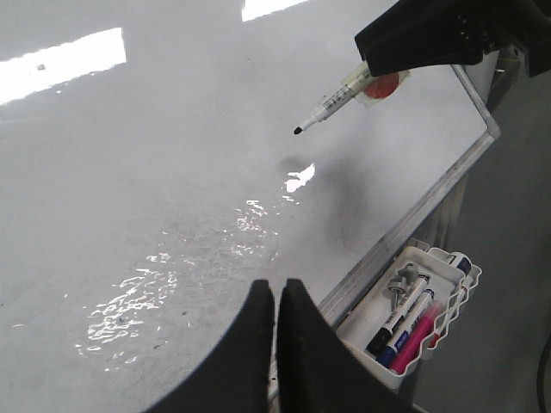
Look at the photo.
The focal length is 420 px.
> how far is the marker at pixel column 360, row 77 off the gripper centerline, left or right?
right: 2.6 in
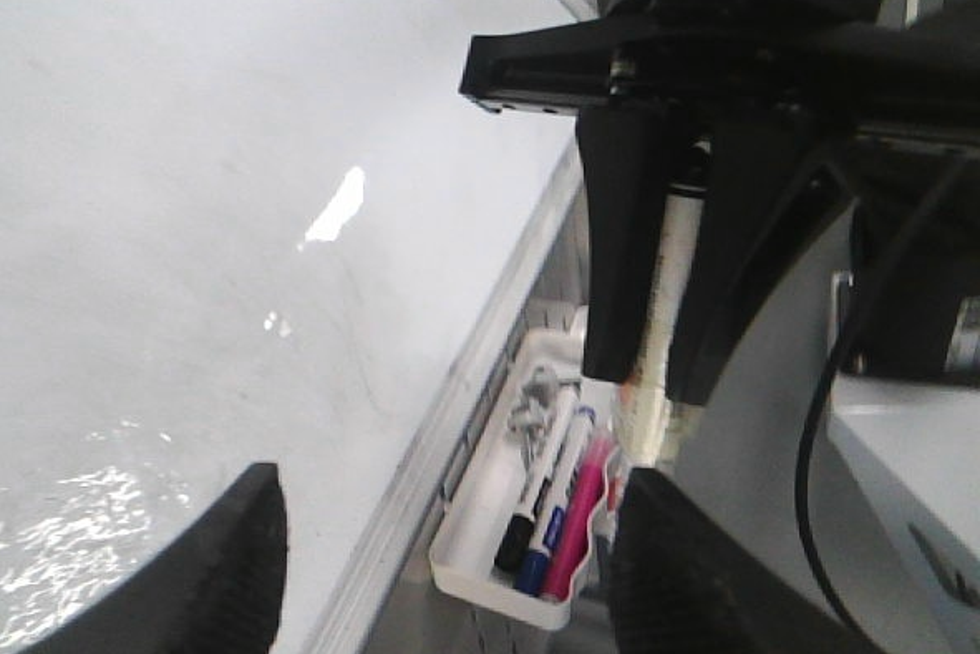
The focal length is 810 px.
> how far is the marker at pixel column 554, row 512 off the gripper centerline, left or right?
right: 2.7 in
